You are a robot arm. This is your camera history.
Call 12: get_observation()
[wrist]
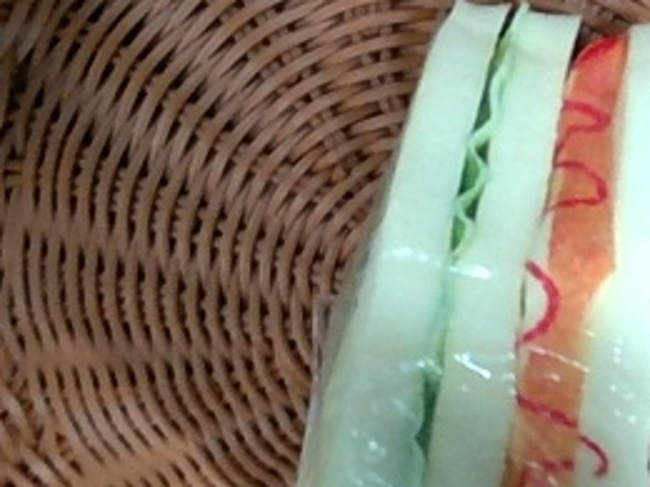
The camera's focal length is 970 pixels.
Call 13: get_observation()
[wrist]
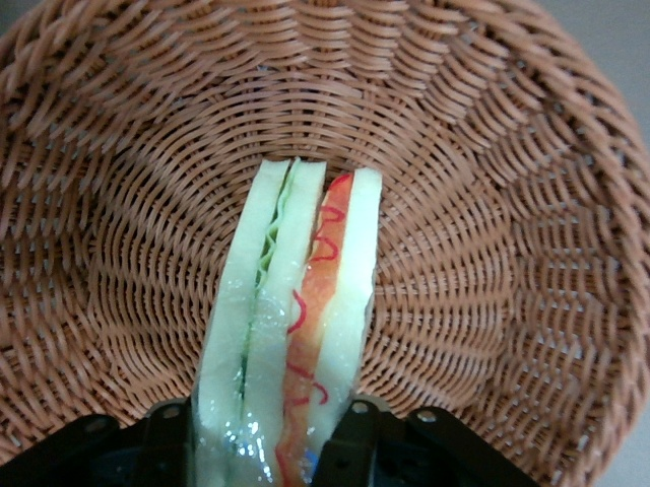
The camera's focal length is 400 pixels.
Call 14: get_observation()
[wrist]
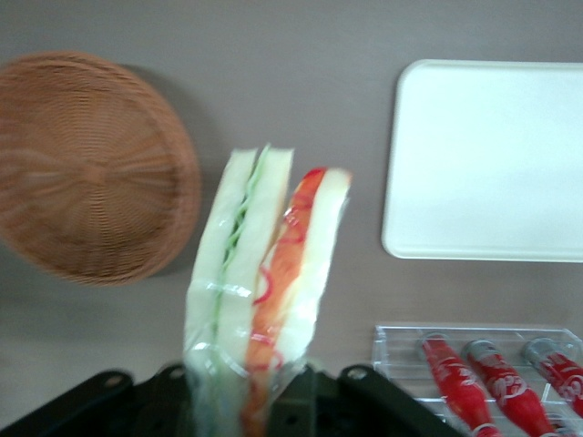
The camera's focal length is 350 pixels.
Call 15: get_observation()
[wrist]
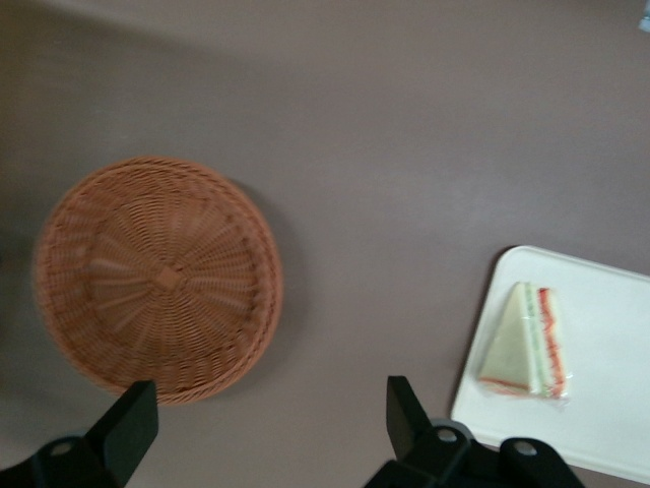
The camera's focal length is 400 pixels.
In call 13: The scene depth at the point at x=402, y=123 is 17.6 cm.
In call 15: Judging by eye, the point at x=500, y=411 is 51.7 cm from the camera.
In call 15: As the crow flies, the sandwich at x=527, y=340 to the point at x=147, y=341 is 48.5 cm.
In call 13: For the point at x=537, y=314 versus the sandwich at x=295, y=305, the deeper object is the point at x=537, y=314.
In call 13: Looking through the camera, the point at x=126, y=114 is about 17.0 cm away.
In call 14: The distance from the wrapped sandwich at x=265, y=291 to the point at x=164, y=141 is 41.2 cm.
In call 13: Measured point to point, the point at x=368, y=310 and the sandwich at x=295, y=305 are 2.5 cm apart.
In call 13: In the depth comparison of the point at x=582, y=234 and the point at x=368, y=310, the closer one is the point at x=368, y=310.
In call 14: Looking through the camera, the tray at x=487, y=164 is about 47.9 cm away.
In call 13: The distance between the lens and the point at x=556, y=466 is 17.3 cm.
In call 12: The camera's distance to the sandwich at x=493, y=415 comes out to 14.3 cm.
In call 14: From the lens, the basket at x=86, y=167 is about 48.0 cm away.
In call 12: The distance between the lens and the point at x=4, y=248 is 23.9 cm.
